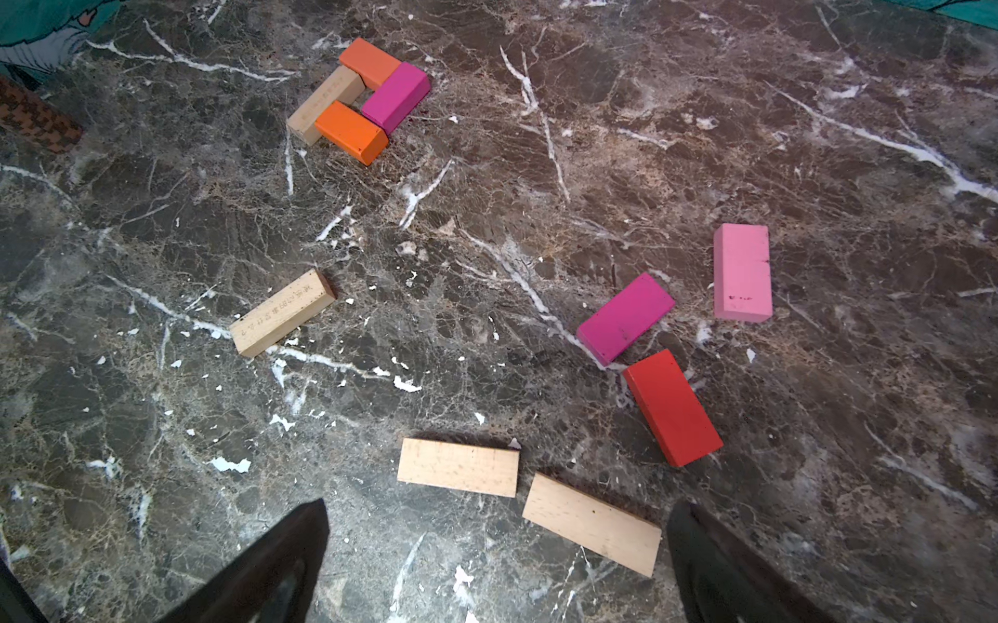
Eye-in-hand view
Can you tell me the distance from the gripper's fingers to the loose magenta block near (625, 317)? Close to 16.9 cm.
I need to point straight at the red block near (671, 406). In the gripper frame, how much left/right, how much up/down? To line the gripper up with the red block near (671, 406) in its own frame, it should move 10.6 cm to the right and 5.1 cm down.
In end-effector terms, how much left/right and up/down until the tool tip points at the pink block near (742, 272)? That's 16.2 cm to the right and 1.1 cm up.
